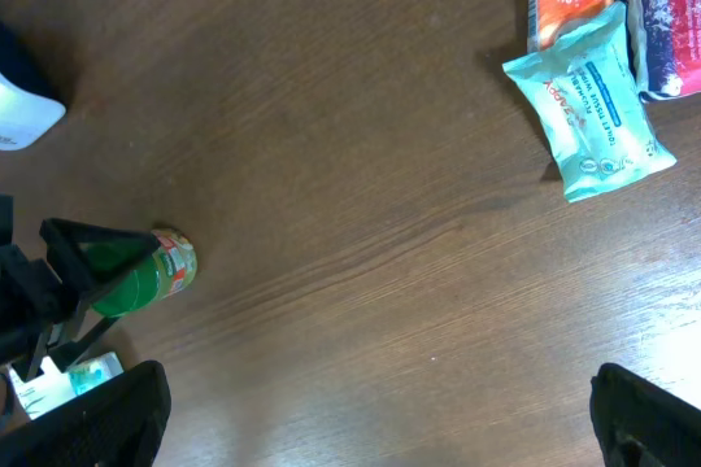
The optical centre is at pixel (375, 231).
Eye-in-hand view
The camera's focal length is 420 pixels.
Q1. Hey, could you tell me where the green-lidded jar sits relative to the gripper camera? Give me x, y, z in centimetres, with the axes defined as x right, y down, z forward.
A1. (-18.7, 3.9, 36.6)

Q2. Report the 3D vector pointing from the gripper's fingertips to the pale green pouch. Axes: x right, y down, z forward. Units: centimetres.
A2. (13.6, -14.0, 19.1)

